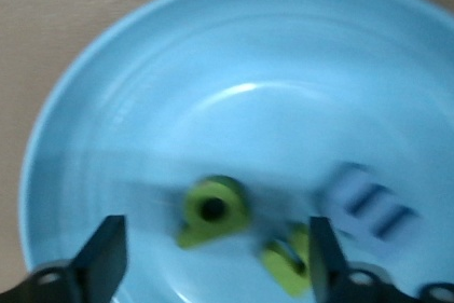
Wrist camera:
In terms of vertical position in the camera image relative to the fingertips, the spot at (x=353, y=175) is further up.
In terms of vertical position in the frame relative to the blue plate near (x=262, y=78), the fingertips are further down.
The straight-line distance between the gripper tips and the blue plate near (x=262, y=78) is 0.070 meters.
